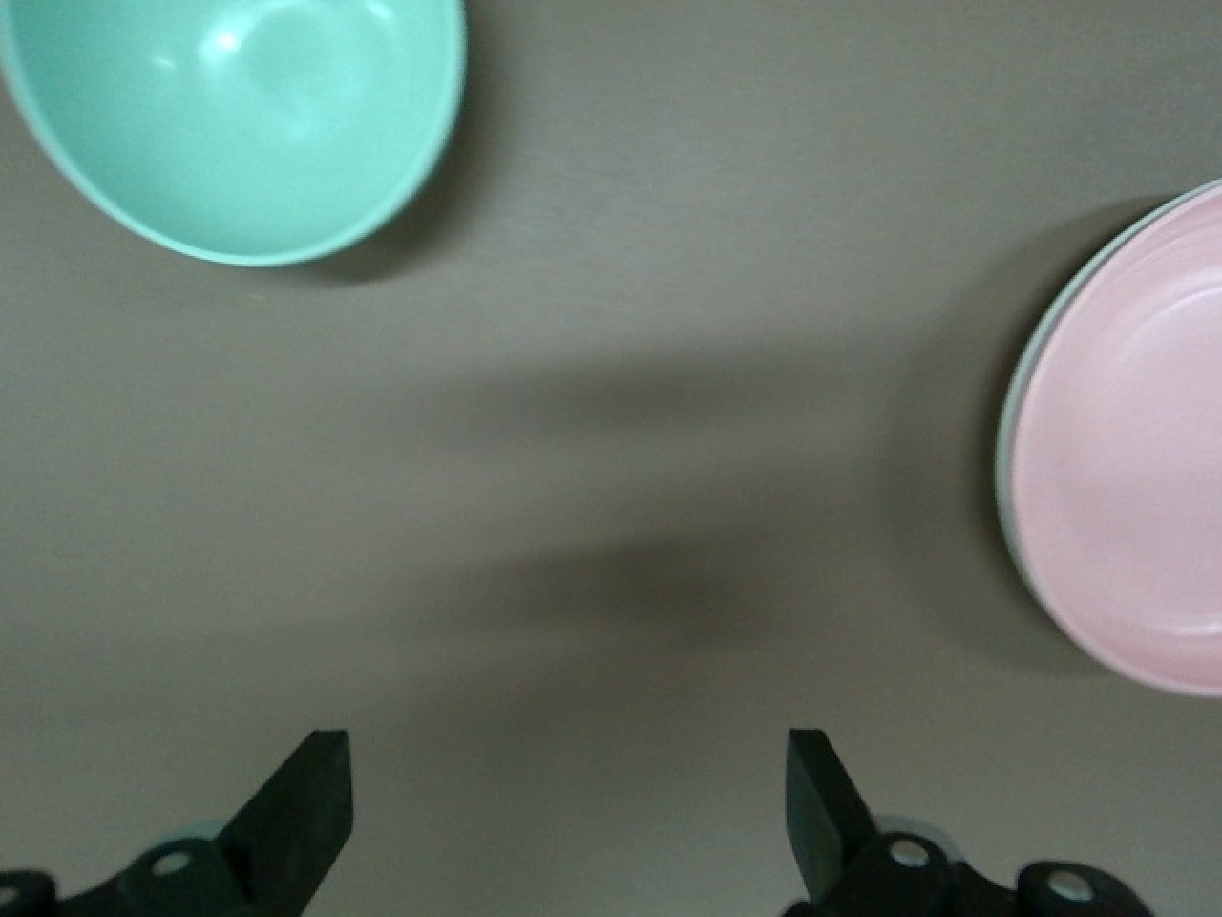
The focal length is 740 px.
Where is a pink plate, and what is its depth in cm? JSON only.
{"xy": [1110, 449], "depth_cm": 29.1}
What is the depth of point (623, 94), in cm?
26.9
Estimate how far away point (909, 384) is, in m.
0.296
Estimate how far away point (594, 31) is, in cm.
26.4
